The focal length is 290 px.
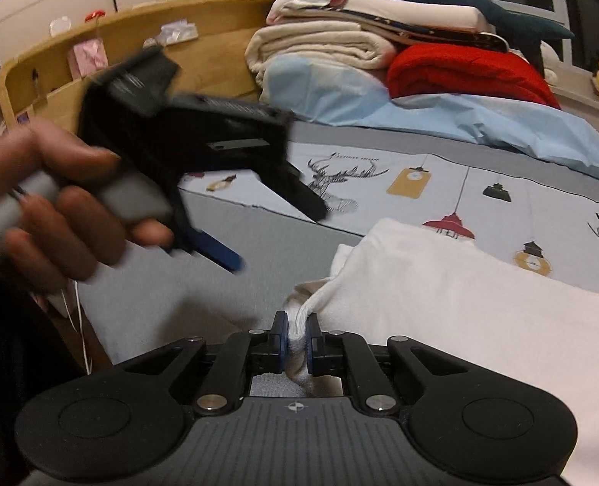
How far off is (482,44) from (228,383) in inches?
38.14

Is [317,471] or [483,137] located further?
[483,137]

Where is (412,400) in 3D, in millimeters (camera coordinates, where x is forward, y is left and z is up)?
(63, -30, -42)

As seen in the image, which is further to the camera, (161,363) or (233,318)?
(233,318)

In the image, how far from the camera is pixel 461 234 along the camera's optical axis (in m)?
0.384

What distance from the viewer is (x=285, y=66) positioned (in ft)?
2.667

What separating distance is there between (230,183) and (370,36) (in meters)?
0.638

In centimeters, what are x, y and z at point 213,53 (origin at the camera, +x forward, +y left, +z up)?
(90.7, 34.0, 75.8)

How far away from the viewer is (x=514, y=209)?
1.309 feet

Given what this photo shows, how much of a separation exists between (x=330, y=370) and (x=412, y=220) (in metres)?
0.394

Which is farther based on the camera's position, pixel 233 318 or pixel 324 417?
pixel 233 318

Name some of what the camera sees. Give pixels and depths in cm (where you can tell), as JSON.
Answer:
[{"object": "white garment", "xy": [453, 286]}, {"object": "red throw", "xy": [468, 72], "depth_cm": 55.4}, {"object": "blue blanket", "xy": [453, 114], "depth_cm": 64.9}, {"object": "bed", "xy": [231, 240]}, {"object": "wooden headboard", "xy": [208, 30], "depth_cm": 85.6}, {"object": "grey sheet", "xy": [255, 296], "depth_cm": 37.3}]

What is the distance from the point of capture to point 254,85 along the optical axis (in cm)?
106.1

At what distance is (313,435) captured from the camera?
1.83 inches

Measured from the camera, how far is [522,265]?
304mm

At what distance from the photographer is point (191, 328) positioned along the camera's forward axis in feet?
1.106

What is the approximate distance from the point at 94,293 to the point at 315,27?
101.8 cm

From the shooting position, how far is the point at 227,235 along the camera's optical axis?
50.1 cm
